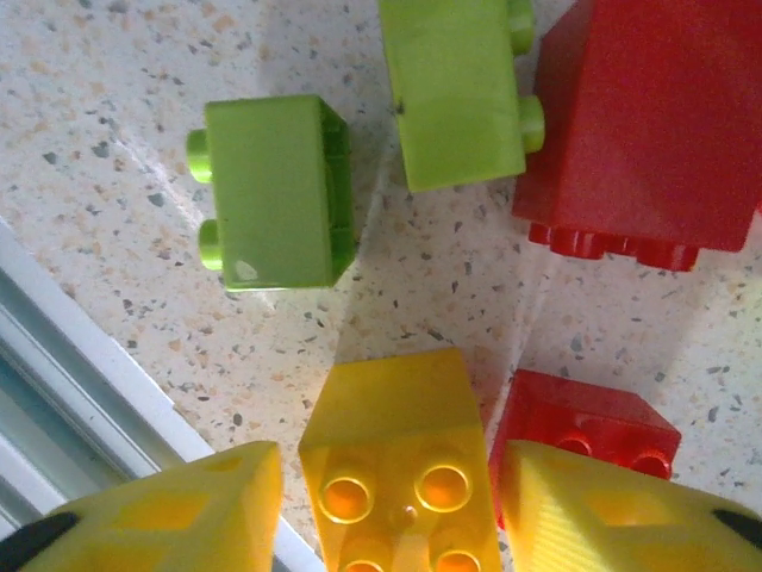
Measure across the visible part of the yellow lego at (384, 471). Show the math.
True span ≈ 3.1 cm
Edges: (306, 482), (485, 458)
Span in pixels = √((485 − 306)² + (482 − 458)²) = 181 px
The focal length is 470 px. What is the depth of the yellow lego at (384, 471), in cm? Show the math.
Distance from the camera = focal length × true span / span in pixels = 470 × 3.1 / 181 = 8.0 cm
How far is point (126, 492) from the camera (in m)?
0.069
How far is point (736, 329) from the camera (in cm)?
10.9
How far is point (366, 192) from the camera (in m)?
0.106
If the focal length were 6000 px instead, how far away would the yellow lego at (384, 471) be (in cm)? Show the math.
Distance from the camera = focal length × true span / span in pixels = 6000 × 3.1 / 181 = 102.8 cm
